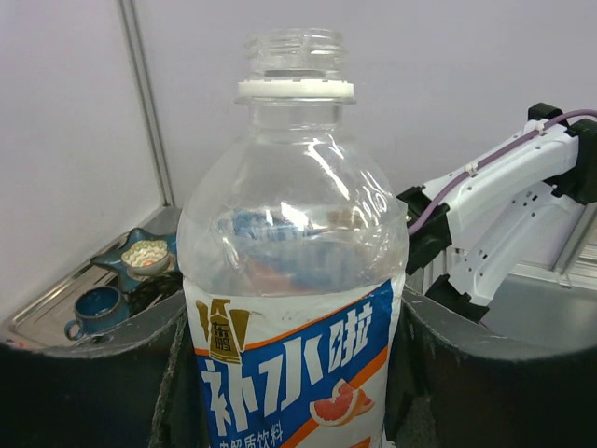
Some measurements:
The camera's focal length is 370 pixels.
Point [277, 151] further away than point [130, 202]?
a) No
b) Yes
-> a
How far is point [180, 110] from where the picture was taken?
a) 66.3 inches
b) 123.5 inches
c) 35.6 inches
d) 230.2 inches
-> c
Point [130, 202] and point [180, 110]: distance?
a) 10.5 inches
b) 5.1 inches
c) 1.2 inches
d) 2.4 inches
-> a
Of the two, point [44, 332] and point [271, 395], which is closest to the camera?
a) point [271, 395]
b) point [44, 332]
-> a
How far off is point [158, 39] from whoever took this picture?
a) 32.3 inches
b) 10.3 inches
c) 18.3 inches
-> a
